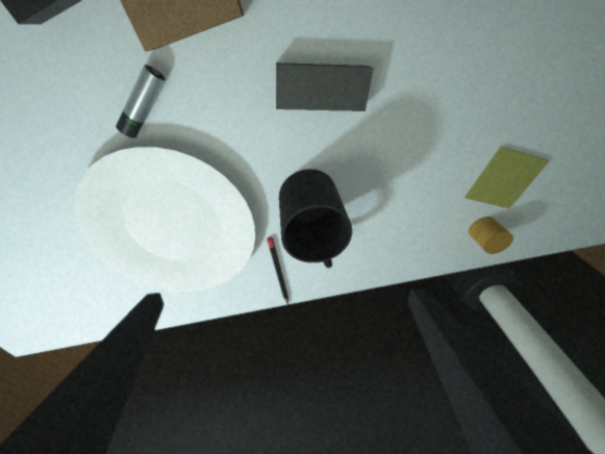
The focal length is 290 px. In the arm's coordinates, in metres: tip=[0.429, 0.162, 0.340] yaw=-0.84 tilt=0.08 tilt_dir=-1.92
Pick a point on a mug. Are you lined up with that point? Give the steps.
Mug: pixel (312, 225)
Spot straight below the gripper: (274, 120)
Gap right in the image: about 0.047 m
Gap up in the image: about -0.130 m
Image right, in the arm's axes = (cos(yaw), sin(yaw)) = (cos(-0.84), sin(-0.84)) = (0.667, -0.745)
Image up, in the arm's axes = (-sin(yaw), cos(yaw)) = (0.745, 0.667)
Move = gap right * image right + gap up * image up = 0.047 * (0.667, -0.745) + (-0.130) * (0.745, 0.667) = (-0.066, -0.122) m
New position = tip + move = (0.429, 0.162) + (-0.066, -0.122) = (0.363, 0.040) m
Distance to move = sqrt((-0.066)^2 + (-0.122)^2) = 0.139 m
Lined up (within 0.02 m)? 0.139 >= 0.02, so no
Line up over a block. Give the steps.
Block: pixel (322, 86)
Spot straight below the gripper: (274, 120)
Gap right in the image: about 0.047 m
Gap up in the image: about 0.034 m
Image right, in the arm's axes = (cos(yaw), sin(yaw)) = (cos(-0.84), sin(-0.84)) = (0.667, -0.745)
Image up, in the arm's axes = (-sin(yaw), cos(yaw)) = (0.745, 0.667)
Move = gap right * image right + gap up * image up = 0.047 * (0.667, -0.745) + 0.034 * (0.745, 0.667) = (0.057, -0.012) m
New position = tip + move = (0.429, 0.162) + (0.057, -0.012) = (0.486, 0.150) m
Distance to move = sqrt(0.057^2 + (-0.012)^2) = 0.058 m
Already lined up (within 0.02 m)? 0.058 >= 0.02, so no
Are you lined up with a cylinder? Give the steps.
Cylinder: pixel (490, 235)
Spot straight below the gripper: (274, 120)
Gap right in the image: about 0.283 m
Gap up in the image: about -0.142 m
Image right, in the arm's axes = (cos(yaw), sin(yaw)) = (cos(-0.84), sin(-0.84)) = (0.667, -0.745)
Image up, in the arm's axes = (-sin(yaw), cos(yaw)) = (0.745, 0.667)
Move = gap right * image right + gap up * image up = 0.283 * (0.667, -0.745) + (-0.142) * (0.745, 0.667) = (0.083, -0.306) m
New position = tip + move = (0.429, 0.162) + (0.083, -0.306) = (0.512, -0.144) m
Distance to move = sqrt(0.083^2 + (-0.306)^2) = 0.317 m
Lined up (within 0.02 m)? 0.317 >= 0.02, so no
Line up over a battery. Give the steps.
Battery: pixel (141, 101)
Spot straight below the gripper: (274, 120)
Gap right in the image: about -0.130 m
Gap up in the image: about 0.025 m
Image right, in the arm's axes = (cos(yaw), sin(yaw)) = (cos(-0.84), sin(-0.84)) = (0.667, -0.745)
Image up, in the arm's axes = (-sin(yaw), cos(yaw)) = (0.745, 0.667)
Move = gap right * image right + gap up * image up = -0.130 * (0.667, -0.745) + 0.025 * (0.745, 0.667) = (-0.068, 0.114) m
New position = tip + move = (0.429, 0.162) + (-0.068, 0.114) = (0.361, 0.276) m
Distance to move = sqrt((-0.068)^2 + 0.114^2) = 0.133 m
Already lined up (within 0.02 m)? 0.133 >= 0.02, so no
